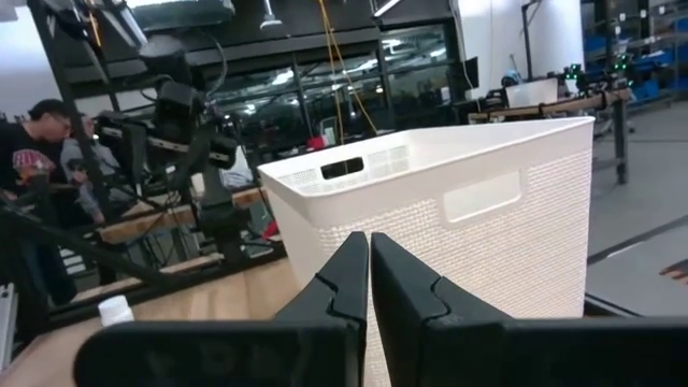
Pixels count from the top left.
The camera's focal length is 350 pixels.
In this photo, of the tub @ (x=430, y=249) and the point at (x=560, y=29), the one closer to the camera is the tub @ (x=430, y=249).
Between the point at (x=617, y=258) and the point at (x=592, y=97), the nearer to the camera turns out to be the point at (x=617, y=258).
The camera's distance to the point at (x=475, y=71) comes out to 4.7 metres.
The camera's distance to the point at (x=316, y=84) comes out to 4.8 metres.
From the point at (x=560, y=29) to the tub @ (x=430, y=249) it is 5.4 metres.
The estimated depth of the point at (x=613, y=112) from the camera is 3.3 metres.
